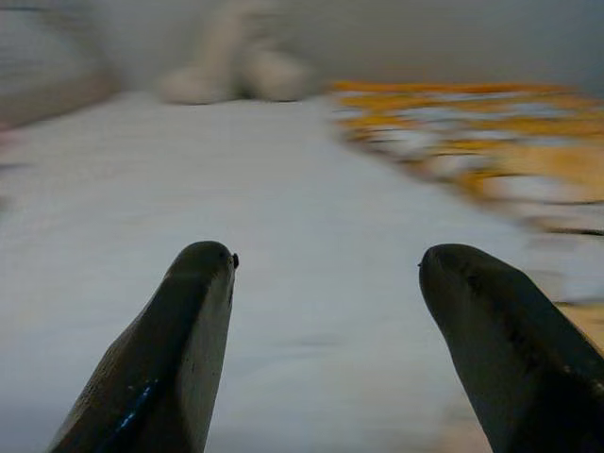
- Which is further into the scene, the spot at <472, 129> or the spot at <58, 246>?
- The spot at <472, 129>.
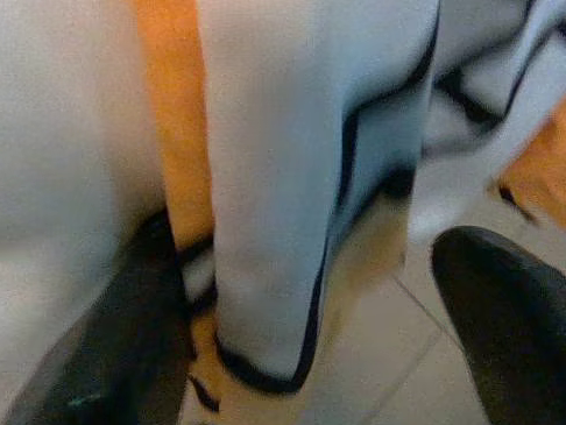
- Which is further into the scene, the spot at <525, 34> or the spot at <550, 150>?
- The spot at <550, 150>.
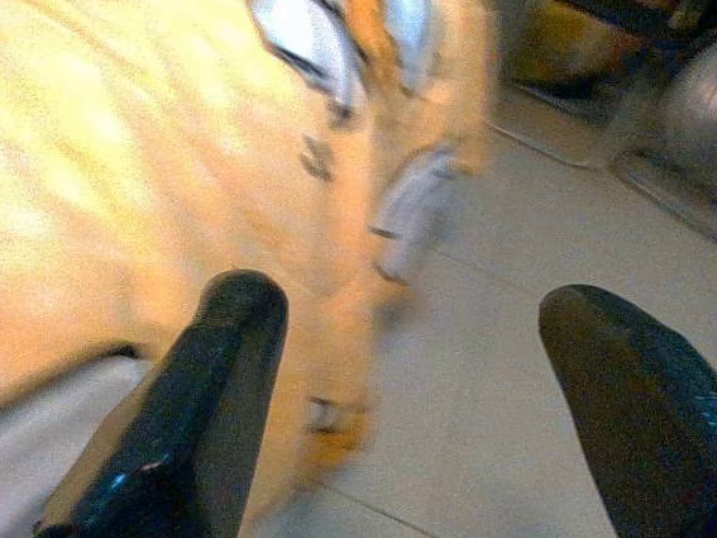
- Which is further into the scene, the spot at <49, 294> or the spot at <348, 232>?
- The spot at <348, 232>.
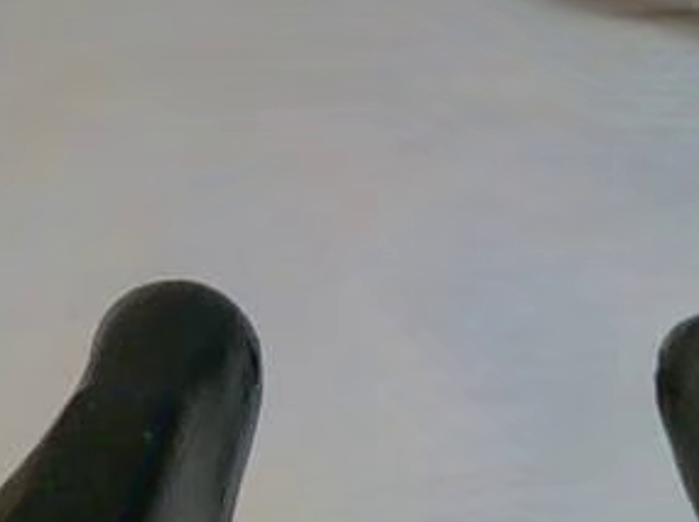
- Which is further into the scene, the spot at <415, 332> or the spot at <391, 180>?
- The spot at <391, 180>.
